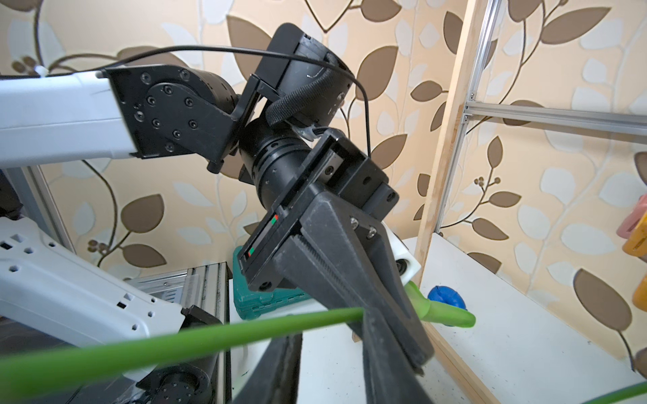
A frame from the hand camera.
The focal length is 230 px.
Range to the spot at (284, 330)? I need it in meters.
0.067 m

Which sits closer to the camera, the green flower stem at pixel (174, 341) or the spot at (391, 318), in this frame?
the green flower stem at pixel (174, 341)

Checking: how far is the spot at (585, 104) from my camera right now? I need it in meters.
0.481 m

Find the real distance, not the image one, between the green flower stem at pixel (174, 341) and the spot at (255, 251). I need it in meters.
0.082 m

Say the depth of the spot at (197, 92). I need it in meters.
0.167 m

